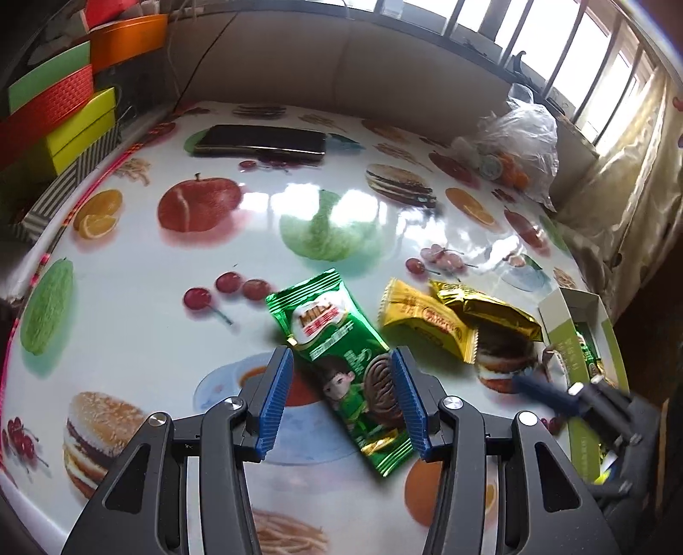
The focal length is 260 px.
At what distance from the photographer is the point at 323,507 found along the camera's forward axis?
0.348ft

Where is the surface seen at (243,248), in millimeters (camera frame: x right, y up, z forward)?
(-73, 29, 190)

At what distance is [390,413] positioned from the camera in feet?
0.420

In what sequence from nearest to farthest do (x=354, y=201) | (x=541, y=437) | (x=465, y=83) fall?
(x=541, y=437)
(x=354, y=201)
(x=465, y=83)

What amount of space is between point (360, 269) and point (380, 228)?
5.7 cm

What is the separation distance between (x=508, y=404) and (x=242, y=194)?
0.971 feet

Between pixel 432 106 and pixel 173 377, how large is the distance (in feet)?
1.880

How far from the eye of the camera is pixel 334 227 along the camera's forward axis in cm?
22.3

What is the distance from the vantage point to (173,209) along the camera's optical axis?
0.195 meters

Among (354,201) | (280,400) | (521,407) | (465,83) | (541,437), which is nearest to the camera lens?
(541,437)

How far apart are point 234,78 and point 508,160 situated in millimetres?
525

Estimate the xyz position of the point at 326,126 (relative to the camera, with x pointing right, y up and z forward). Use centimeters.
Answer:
(-2.0, 25.0, 35.5)

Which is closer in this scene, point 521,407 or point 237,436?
point 237,436

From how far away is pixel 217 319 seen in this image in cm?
15.5

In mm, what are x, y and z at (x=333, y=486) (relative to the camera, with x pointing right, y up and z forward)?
(-4, -110, 115)

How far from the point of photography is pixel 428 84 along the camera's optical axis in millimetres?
374

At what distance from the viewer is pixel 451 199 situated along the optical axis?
30.9 cm

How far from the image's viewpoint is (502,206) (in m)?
0.350

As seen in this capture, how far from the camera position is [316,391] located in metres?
0.145

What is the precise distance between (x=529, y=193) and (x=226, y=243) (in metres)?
0.515

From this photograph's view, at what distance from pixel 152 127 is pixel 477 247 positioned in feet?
1.631

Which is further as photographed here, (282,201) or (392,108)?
(392,108)

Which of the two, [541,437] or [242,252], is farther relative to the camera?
[242,252]
